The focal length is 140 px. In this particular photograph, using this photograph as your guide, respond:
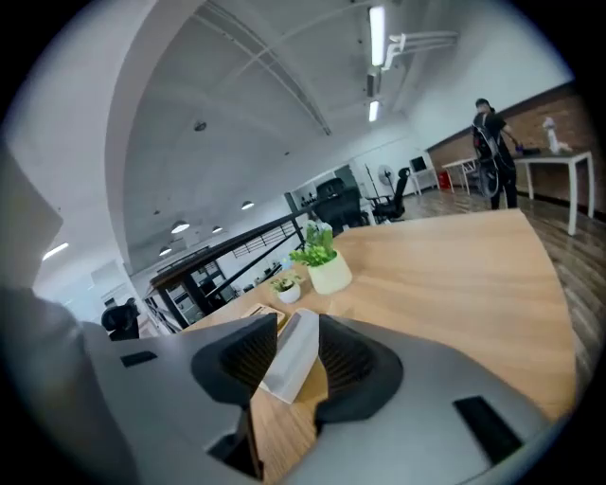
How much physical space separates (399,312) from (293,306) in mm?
242

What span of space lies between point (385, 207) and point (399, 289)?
2.459 meters

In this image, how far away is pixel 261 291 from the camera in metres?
0.533

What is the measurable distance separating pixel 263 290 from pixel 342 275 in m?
0.335

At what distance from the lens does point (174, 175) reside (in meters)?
2.827

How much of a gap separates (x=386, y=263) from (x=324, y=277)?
0.565 feet

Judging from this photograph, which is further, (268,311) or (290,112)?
(290,112)

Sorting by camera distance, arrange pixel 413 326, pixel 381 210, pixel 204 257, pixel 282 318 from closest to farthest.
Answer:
pixel 413 326 < pixel 282 318 < pixel 204 257 < pixel 381 210

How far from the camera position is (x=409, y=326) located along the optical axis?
16.2cm

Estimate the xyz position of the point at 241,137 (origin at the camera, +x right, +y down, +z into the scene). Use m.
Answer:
(-1.512, -2.783, 3.032)

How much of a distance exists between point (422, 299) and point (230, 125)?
3961 mm

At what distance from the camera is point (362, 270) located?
0.366 m

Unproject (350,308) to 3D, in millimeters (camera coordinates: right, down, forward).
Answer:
(99, 124, 259)

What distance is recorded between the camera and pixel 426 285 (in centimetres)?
20.7

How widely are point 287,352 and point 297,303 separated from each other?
14.6cm

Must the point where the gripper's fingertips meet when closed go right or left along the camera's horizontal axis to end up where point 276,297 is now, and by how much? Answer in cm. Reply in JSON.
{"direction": "left", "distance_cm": 6.6}

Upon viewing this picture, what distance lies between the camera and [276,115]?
107.99 inches

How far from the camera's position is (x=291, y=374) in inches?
6.63

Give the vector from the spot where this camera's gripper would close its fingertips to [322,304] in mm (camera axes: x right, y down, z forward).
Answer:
(57, 81, 201)

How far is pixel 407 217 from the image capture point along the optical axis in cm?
261.6

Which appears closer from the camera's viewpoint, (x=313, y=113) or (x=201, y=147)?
(x=201, y=147)

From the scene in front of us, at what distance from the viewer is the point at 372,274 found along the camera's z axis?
0.328 m

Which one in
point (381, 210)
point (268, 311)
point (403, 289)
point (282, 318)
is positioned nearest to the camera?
point (403, 289)

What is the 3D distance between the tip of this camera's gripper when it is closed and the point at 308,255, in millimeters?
220

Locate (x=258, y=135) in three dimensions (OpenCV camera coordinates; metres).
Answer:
(-1.135, -3.001, 3.275)

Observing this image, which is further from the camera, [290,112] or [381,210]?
[290,112]

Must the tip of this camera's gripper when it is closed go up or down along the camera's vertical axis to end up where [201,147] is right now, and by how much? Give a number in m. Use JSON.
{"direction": "up", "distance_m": 2.359}
